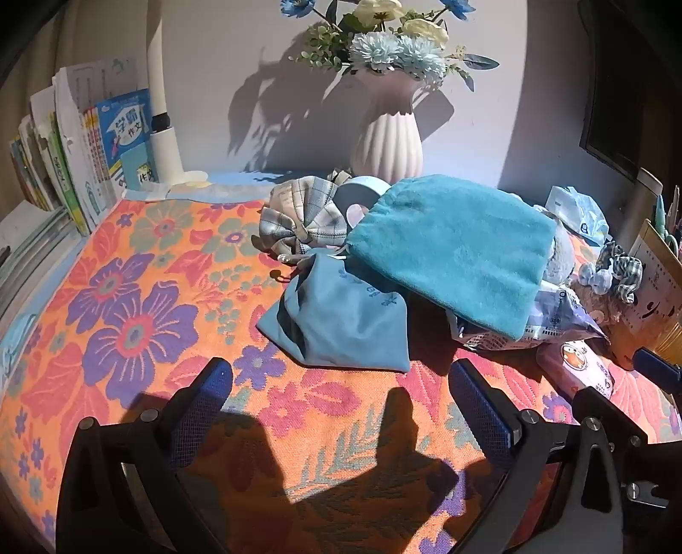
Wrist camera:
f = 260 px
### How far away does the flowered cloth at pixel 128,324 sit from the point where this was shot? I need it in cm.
16.1 cm

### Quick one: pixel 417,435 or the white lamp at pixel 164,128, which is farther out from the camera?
the white lamp at pixel 164,128

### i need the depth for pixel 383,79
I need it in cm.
21.4 cm

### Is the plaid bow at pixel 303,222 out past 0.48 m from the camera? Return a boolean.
false

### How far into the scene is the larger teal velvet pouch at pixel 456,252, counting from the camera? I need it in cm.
14.0 cm

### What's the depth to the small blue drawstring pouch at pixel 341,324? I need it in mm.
141 mm

